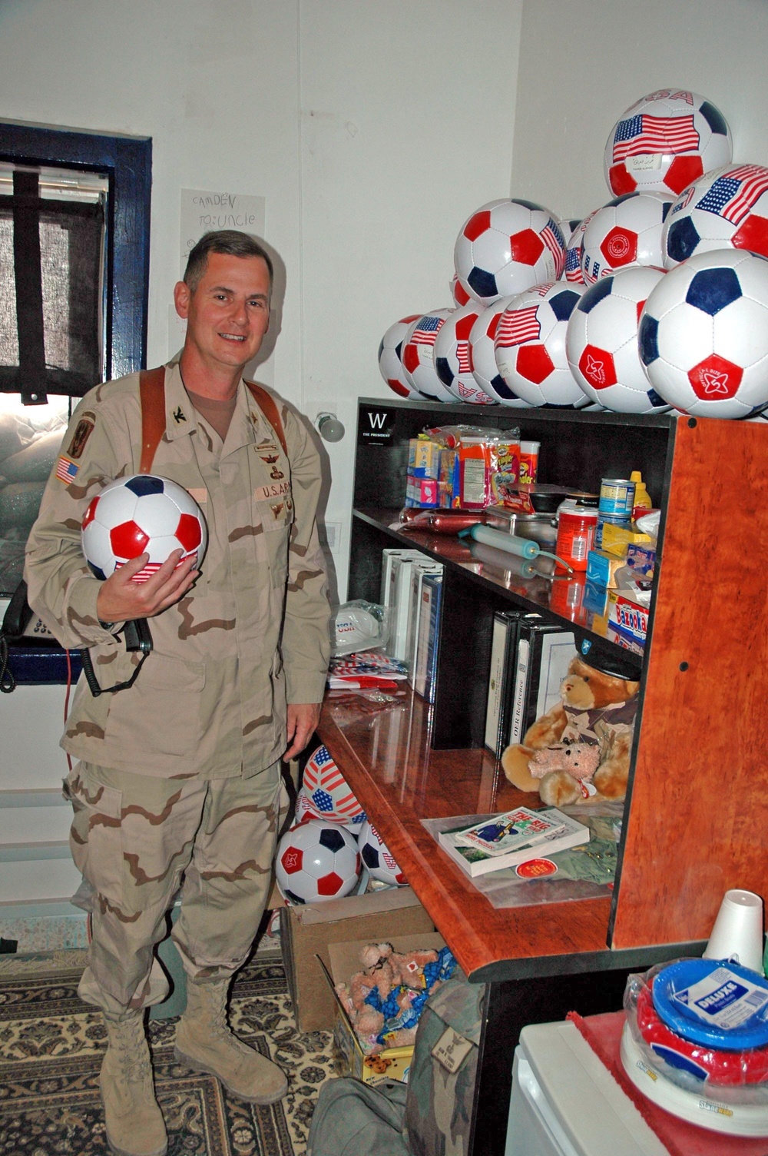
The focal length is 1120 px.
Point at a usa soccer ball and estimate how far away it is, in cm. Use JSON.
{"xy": [614, 342], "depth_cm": 163.3}
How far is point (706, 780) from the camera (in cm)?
151.6
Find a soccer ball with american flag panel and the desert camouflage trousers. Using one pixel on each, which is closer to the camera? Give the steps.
Soccer ball with american flag panel: at (665, 144), depth ~ 183.3 cm
Desert camouflage trousers: at (162, 862), depth ~ 204.9 cm
Comparison: 183.3 < 204.9
Answer: soccer ball with american flag panel
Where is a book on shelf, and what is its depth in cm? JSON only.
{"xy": [520, 853], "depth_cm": 176.2}
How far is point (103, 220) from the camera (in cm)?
276.8
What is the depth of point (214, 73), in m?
2.742
